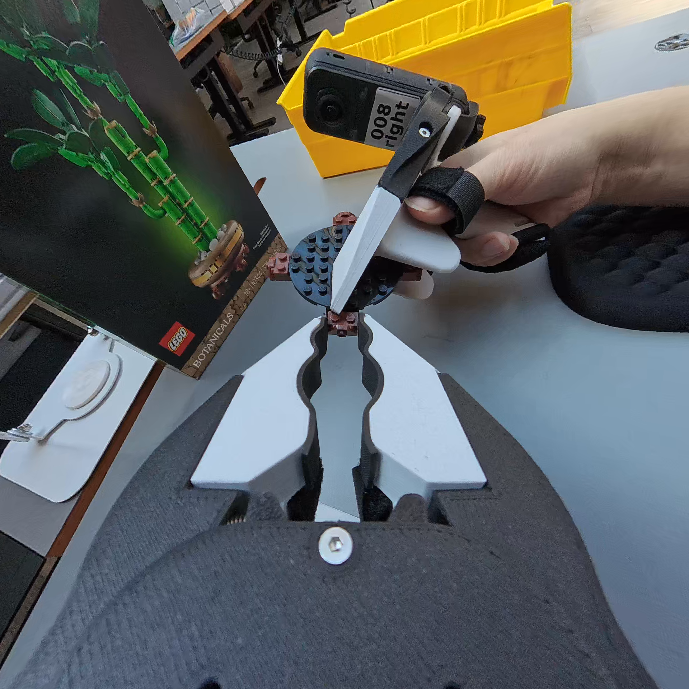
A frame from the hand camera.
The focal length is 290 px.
<question>Tell me the distance from the camera to the plate at <313, 268>.
A: 10.2 inches
B: 6.2 inches
C: 2.3 inches
D: 3.8 inches</question>
<answer>B</answer>
<question>Tell me the distance from the camera to the spot at pixel <319, 495>.
A: 16.6 inches
B: 8.0 inches</question>
<answer>B</answer>
<question>Tell me the distance from the camera to the table at <522, 410>.
A: 7.4 inches
B: 5.1 inches
C: 10.8 inches
D: 15.8 inches</question>
<answer>A</answer>
